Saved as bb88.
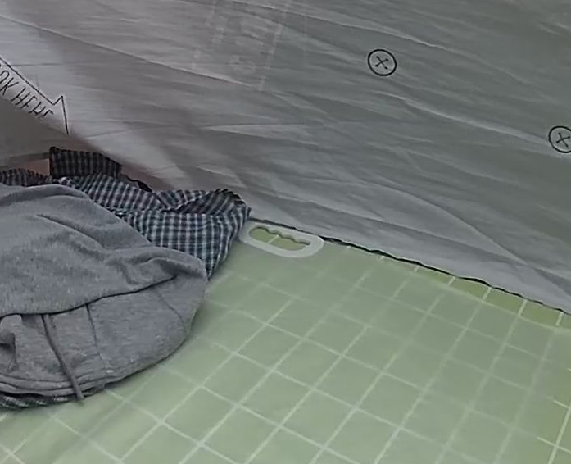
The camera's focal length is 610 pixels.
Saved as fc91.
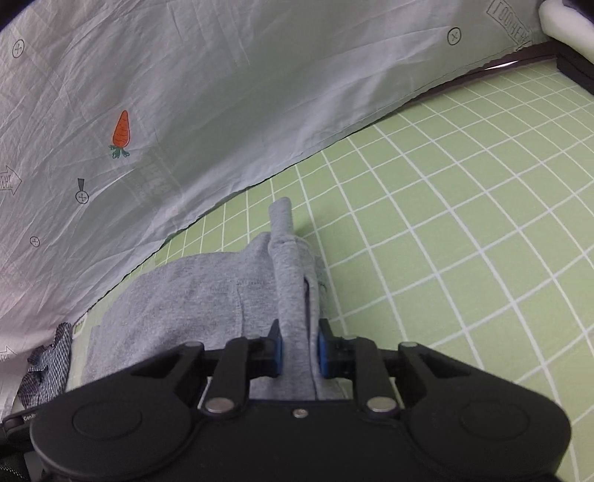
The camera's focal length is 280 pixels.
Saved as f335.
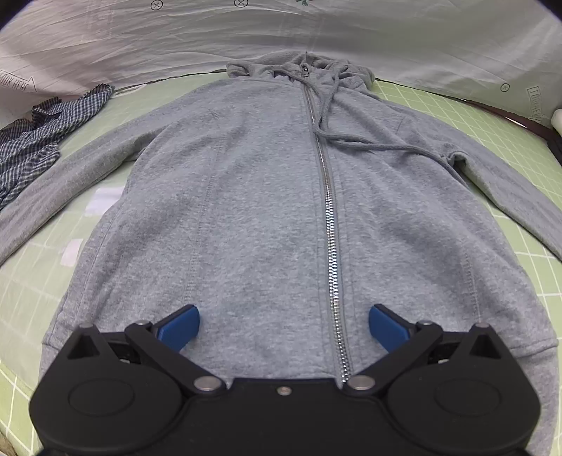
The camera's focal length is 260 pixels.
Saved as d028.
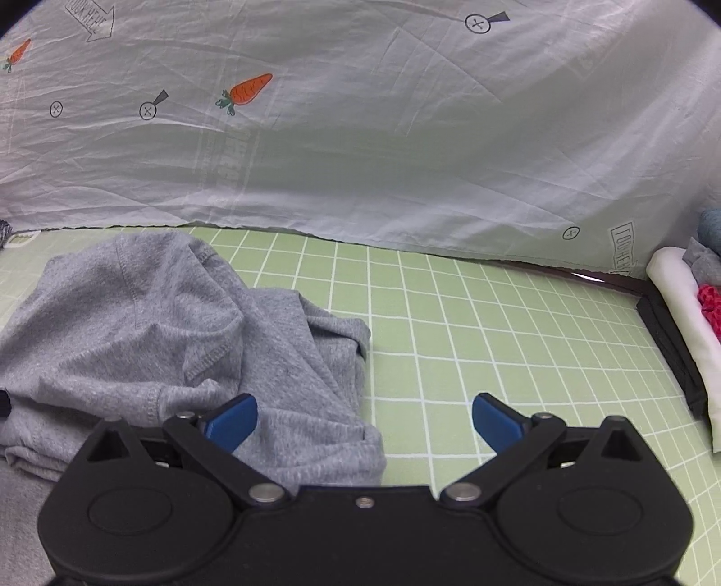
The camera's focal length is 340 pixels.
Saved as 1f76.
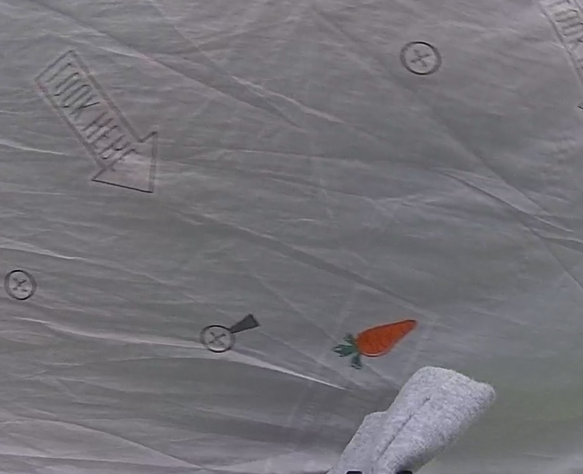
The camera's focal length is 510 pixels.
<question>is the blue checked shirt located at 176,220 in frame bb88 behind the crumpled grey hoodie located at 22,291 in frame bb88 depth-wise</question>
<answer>Yes.</answer>
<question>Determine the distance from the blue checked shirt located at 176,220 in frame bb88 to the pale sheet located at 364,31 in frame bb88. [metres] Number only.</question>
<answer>0.275</answer>
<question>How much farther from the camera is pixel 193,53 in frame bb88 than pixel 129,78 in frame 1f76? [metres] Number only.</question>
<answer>0.272</answer>
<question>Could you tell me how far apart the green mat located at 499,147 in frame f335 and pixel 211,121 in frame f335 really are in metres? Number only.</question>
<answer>0.446</answer>
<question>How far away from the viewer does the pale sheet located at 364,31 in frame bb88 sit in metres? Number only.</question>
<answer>0.590</answer>
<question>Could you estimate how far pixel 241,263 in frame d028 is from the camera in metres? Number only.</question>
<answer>0.346</answer>
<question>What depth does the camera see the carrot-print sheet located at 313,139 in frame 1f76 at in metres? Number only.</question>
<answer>0.399</answer>
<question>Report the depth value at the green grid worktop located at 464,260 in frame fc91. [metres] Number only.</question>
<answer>0.174</answer>
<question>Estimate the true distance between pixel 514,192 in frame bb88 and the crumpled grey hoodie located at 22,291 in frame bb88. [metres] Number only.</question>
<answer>0.465</answer>
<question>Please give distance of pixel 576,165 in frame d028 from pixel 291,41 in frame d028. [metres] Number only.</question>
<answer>0.372</answer>
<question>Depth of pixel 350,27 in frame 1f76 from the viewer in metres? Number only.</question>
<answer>0.376</answer>
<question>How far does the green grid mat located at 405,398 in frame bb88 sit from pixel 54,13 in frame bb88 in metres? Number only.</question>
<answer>0.543</answer>
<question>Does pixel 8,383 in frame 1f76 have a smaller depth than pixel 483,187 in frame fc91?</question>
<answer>No.</answer>
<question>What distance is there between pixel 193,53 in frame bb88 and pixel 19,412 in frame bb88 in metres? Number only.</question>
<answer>0.414</answer>
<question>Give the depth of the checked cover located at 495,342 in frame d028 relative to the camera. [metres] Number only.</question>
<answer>0.318</answer>
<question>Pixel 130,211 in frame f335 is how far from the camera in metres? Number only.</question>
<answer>0.176</answer>
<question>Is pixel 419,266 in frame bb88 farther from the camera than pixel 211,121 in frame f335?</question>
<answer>Yes.</answer>
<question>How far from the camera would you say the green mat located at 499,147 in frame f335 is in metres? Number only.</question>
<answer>0.312</answer>
